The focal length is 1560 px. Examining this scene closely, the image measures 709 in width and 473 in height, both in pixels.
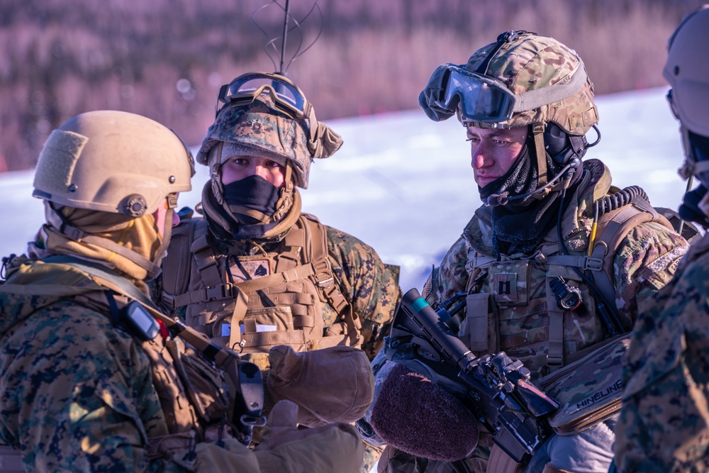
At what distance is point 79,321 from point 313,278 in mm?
3814

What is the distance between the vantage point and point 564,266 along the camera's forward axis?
252 inches

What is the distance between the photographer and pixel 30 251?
5.11 m

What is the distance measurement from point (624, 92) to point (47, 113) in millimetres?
10255

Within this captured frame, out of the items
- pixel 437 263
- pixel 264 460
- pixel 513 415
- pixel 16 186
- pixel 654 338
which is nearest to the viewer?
pixel 654 338

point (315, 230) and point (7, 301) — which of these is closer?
point (7, 301)

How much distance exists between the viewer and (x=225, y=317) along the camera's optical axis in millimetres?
7883

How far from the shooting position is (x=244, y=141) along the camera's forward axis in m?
8.12

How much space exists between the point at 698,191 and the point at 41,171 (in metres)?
2.12

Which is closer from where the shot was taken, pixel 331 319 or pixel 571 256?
pixel 571 256

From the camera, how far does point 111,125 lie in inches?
202

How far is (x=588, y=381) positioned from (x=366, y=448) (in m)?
2.51

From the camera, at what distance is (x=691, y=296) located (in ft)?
12.4

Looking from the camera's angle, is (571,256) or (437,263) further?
(437,263)

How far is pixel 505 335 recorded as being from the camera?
6.72 meters

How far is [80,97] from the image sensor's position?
76.0ft

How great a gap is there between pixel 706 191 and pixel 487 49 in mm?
3081

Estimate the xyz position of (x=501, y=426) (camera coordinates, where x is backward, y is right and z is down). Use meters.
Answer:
(-6.03, 0.57, 0.73)

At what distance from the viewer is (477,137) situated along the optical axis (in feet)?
23.1

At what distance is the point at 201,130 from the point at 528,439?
18.0 meters

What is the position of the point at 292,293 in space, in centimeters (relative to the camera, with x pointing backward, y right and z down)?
(-803, -32, 30)

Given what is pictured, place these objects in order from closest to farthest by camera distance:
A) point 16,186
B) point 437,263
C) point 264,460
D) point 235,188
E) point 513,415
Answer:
1. point 264,460
2. point 513,415
3. point 235,188
4. point 437,263
5. point 16,186

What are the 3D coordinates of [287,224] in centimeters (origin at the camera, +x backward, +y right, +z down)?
(-823, -35, -6)
